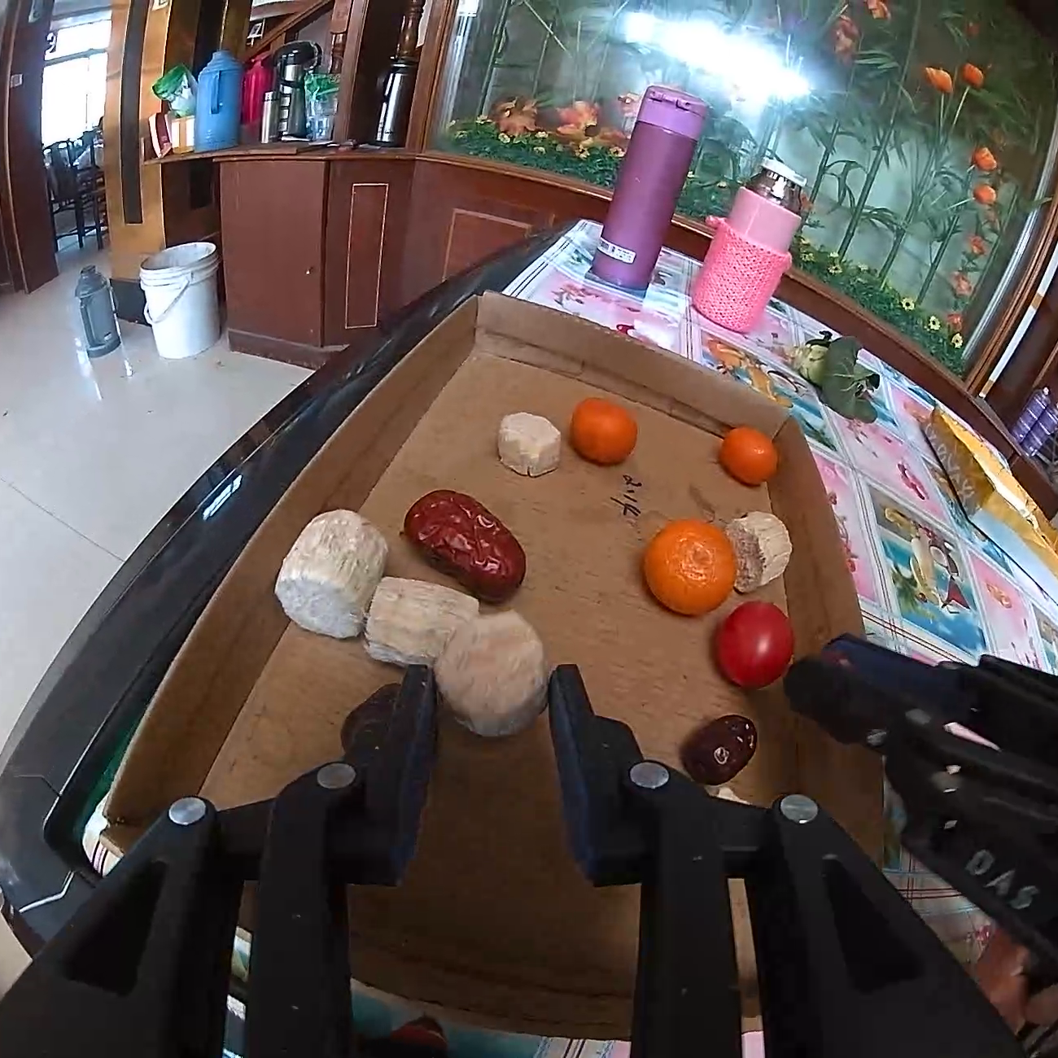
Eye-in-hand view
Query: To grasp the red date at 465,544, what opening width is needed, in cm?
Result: About 2.5 centimeters, judging by the image.
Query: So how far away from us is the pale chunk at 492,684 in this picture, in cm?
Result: The camera is 11.3 centimeters from the pale chunk at 492,684.
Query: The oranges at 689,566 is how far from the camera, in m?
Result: Maybe 0.167 meters.
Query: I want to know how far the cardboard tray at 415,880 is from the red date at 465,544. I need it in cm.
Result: Around 10.2 centimeters.
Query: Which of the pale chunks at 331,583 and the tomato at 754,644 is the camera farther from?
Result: The tomato is further.
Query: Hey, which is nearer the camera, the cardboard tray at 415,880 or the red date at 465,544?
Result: The cardboard tray is the nearer one.
